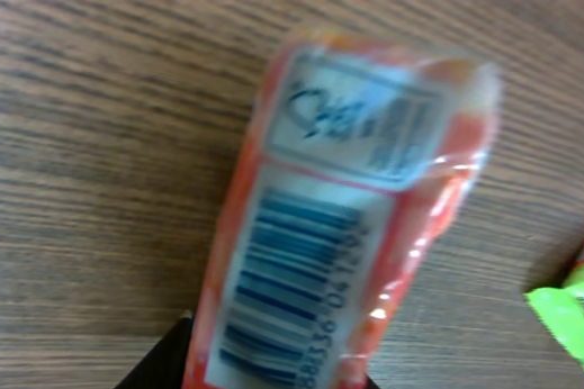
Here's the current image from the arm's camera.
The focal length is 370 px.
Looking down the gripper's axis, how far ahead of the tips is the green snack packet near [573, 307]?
That'd be 0.044m.
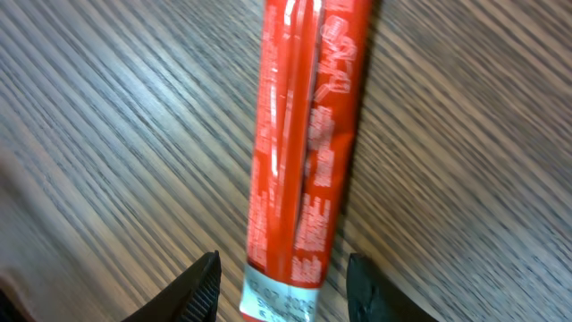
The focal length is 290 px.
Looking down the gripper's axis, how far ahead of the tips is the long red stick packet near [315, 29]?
That'd be 0.011m.
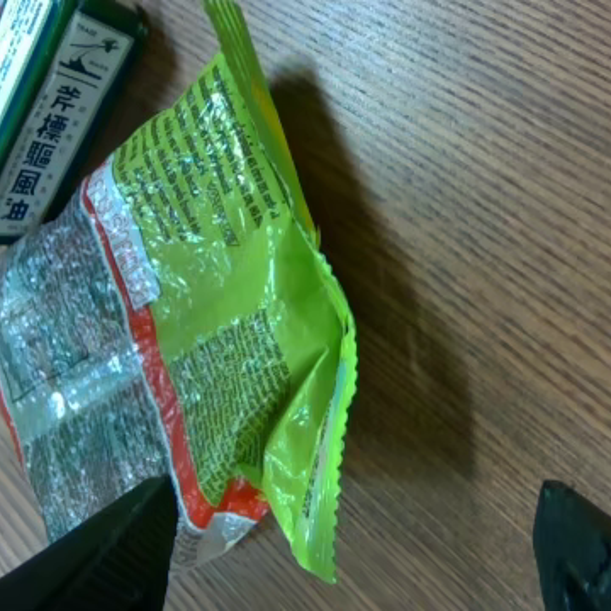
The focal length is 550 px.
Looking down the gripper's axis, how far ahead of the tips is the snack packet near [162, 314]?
That'd be 0.069m.
